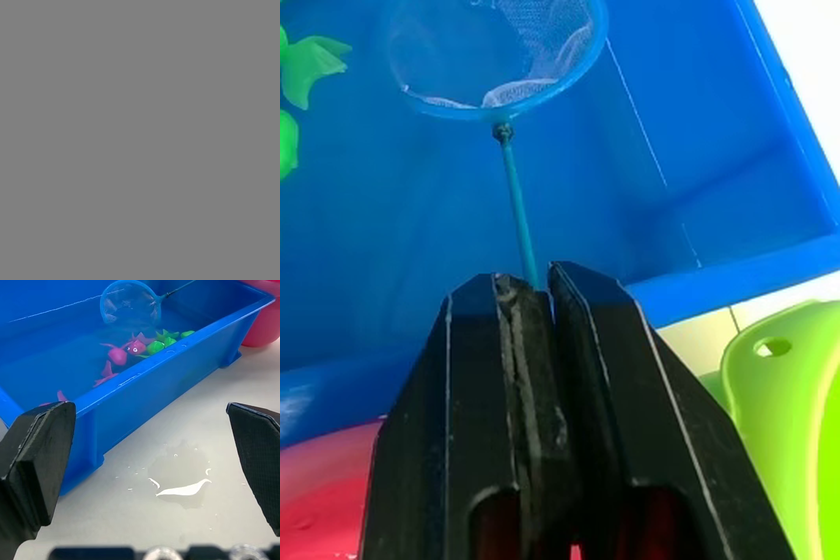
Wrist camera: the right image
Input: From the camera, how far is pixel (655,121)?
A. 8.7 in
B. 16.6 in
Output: A.
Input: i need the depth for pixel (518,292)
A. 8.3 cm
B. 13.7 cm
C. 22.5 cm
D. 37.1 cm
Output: A.
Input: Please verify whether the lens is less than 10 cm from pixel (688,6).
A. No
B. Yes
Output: A.
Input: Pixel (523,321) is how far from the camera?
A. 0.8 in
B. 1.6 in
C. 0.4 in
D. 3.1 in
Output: D.
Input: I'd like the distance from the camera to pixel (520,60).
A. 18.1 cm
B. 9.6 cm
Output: A.
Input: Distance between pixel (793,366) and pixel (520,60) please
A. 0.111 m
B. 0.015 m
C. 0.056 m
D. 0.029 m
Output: A.
